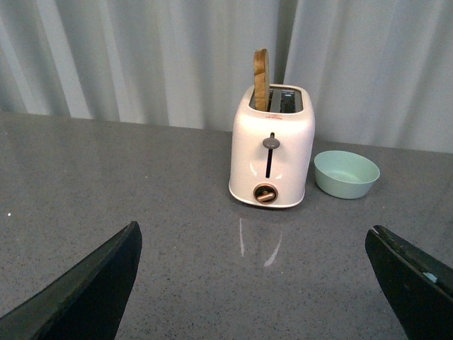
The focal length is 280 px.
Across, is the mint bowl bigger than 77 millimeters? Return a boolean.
True
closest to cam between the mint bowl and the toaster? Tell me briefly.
the toaster
